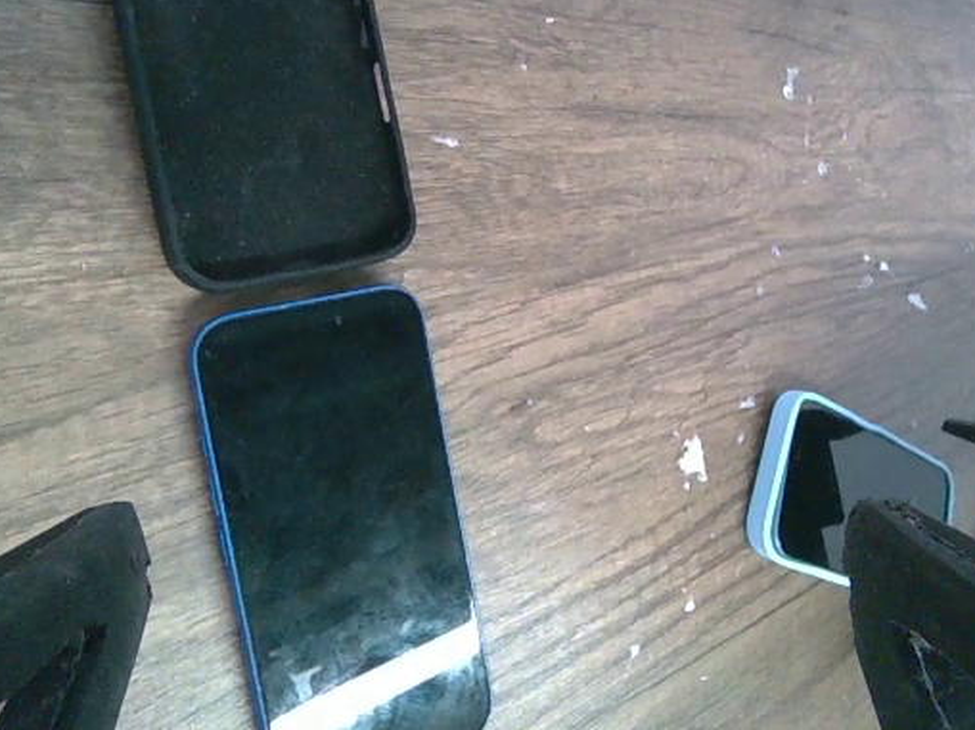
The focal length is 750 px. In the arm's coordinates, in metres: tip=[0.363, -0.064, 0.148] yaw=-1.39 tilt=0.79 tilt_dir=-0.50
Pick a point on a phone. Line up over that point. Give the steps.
Phone: pixel (324, 443)
Where the gripper would land: (235, 467)
Gap right in the picture ≈ 0.025 m
Gap up in the picture ≈ 0.006 m
Picture right, in the arm's axes = (cos(yaw), sin(yaw)) = (cos(-1.39), sin(-1.39)) = (0.180, -0.984)
Picture up, in the arm's axes = (-sin(yaw), cos(yaw)) = (0.984, 0.180)
Move = gap right * picture right + gap up * picture up = 0.025 * (0.180, -0.984) + 0.006 * (0.984, 0.180) = (0.010, -0.024) m
Goal = tip + move = (0.363, -0.064) + (0.010, -0.024) = (0.373, -0.088) m
Length of the move = sqrt(0.010^2 + (-0.024)^2) = 0.026 m
Lined up before moving (within 0.02 m)? 0.026 >= 0.02, so no
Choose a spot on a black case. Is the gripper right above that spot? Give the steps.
Black case: pixel (244, 10)
Where the gripper would land: (235, 467)
Gap right in the picture ≈ -0.002 m
Gap up in the picture ≈ 0.133 m
Picture right, in the arm's axes = (cos(yaw), sin(yaw)) = (cos(-1.39), sin(-1.39)) = (0.180, -0.984)
Picture up, in the arm's axes = (-sin(yaw), cos(yaw)) = (0.984, 0.180)
Move = gap right * picture right + gap up * picture up = -0.002 * (0.180, -0.984) + 0.133 * (0.984, 0.180) = (0.131, 0.026) m
Goal = tip + move = (0.363, -0.064) + (0.131, 0.026) = (0.494, -0.038) m
Length of the move = sqrt(0.131^2 + 0.026^2) = 0.134 m
Lined up (within 0.02 m)? 0.134 >= 0.02, so no
